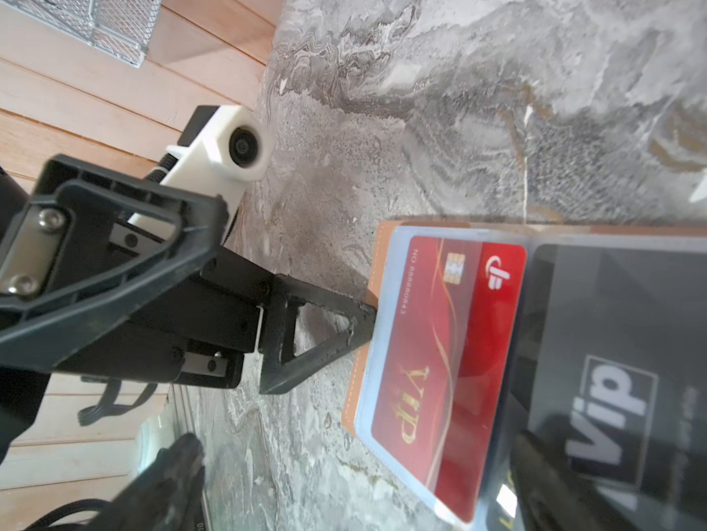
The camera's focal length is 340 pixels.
From the camera's view, is my hand to the right of the red card at <449, 340>?
(A) No
(B) Yes
A
With the gripper held still, would the black Vip credit card at <654, 376> need to move right to line up with it?
(A) No
(B) Yes
A
The black Vip credit card at <654, 376> is fixed in place. Closer to the camera or farther from it: which way does the red card at <449, 340> have to go to reach it?
(A) farther
(B) closer
B
